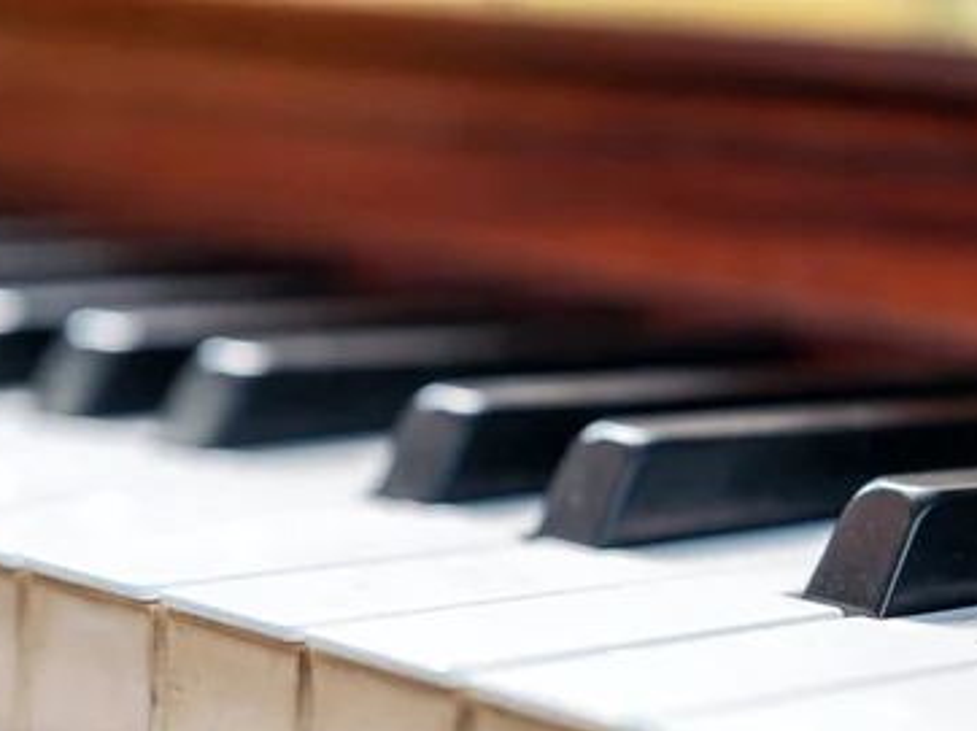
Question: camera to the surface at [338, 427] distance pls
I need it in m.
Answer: About 0.451 m.

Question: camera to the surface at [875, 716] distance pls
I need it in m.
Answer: About 0.318 m.

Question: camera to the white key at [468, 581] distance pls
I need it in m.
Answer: About 0.364 m.

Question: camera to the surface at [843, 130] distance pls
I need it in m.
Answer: About 0.484 m.

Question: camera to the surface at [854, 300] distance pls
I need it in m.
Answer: About 0.485 m.

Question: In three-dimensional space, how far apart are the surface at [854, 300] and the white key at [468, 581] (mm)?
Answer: About 131 mm.

